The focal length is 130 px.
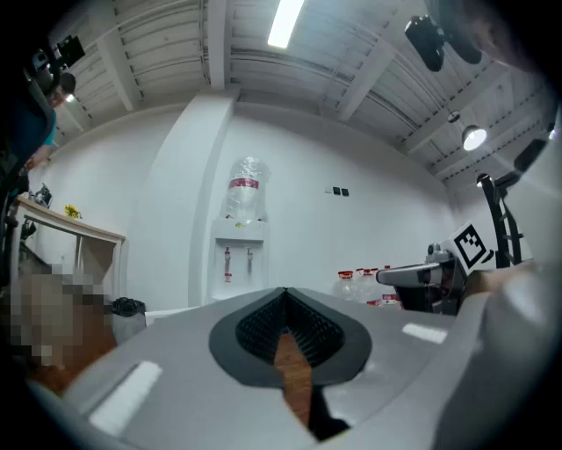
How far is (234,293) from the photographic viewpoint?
0.591 meters

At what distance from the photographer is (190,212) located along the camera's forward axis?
80.2cm

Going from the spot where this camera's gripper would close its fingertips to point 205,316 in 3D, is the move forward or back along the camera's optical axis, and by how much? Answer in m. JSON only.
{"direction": "back", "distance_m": 0.051}

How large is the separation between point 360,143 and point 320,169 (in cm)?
118.7

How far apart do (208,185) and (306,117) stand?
1.762 meters

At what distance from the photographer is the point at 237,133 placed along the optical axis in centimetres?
135.2

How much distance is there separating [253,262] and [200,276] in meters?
0.597

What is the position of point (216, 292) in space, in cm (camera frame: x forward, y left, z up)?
(57.2, 33.5, -34.1)

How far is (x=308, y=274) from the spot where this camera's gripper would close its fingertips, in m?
1.118

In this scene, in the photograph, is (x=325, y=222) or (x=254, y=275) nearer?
(x=254, y=275)

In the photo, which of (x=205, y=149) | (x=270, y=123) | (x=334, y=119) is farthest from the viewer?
(x=334, y=119)

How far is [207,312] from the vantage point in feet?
0.209

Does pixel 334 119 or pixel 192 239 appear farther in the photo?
pixel 334 119

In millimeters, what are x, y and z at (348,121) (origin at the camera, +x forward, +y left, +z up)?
(1863, -1148, 1825)

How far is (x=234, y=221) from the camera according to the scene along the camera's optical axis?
65.5 cm

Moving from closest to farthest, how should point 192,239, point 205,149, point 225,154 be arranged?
point 192,239, point 205,149, point 225,154

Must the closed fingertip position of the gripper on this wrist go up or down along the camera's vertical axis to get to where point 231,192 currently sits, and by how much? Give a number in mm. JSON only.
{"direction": "up", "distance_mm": 246}

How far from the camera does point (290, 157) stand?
1.421 m

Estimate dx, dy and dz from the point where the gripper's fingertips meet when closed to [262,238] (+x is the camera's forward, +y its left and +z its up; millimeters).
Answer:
(558, 119, -22)

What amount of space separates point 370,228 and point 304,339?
1.704m

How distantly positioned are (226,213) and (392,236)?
2.003 metres

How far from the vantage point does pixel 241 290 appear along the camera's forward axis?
0.604 m

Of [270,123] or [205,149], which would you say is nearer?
[205,149]

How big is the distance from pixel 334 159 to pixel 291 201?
91.4 cm

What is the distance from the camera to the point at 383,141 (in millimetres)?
2148

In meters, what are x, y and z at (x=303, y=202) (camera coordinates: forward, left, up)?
(1.306, -0.198, 0.215)

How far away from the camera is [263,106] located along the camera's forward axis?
152.0 cm
